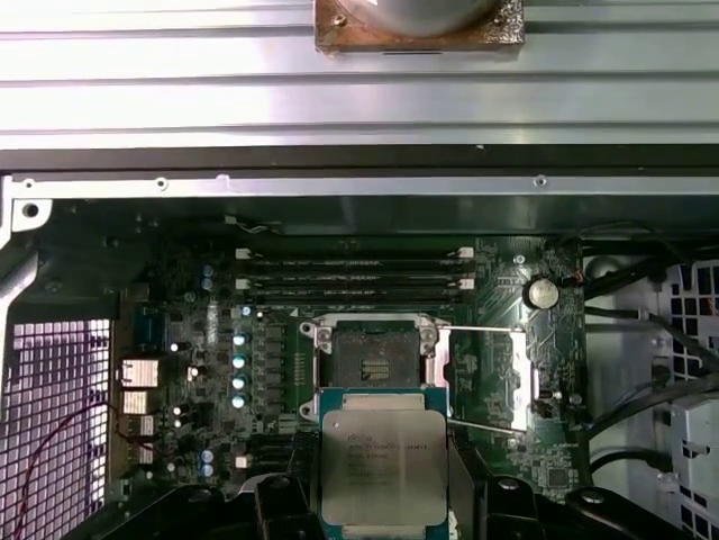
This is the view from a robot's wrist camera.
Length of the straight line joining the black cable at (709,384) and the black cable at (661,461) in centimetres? Going straight from the black cable at (709,384) to the black cable at (661,461) covers 10.5 cm.
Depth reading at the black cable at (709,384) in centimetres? Seen from the camera, the black cable at (709,384) lies at a depth of 22.9 cm.
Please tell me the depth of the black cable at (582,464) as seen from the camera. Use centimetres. Seen from the camera, the black cable at (582,464) lies at a depth of 28.9 cm.
